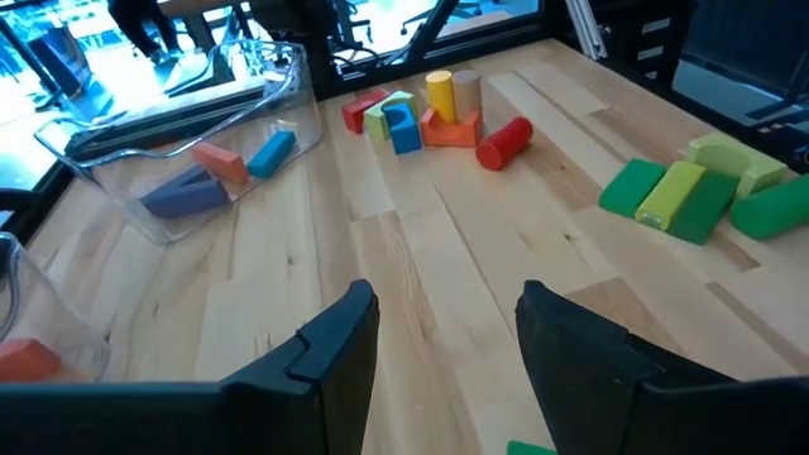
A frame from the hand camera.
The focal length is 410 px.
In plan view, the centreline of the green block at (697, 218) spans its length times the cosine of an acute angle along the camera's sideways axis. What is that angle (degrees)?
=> 45°.
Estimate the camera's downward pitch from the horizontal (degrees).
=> 41°.
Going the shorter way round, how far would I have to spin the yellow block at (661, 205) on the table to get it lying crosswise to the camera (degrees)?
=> 44°.
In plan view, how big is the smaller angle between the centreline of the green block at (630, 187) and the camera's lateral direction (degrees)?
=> 44°.
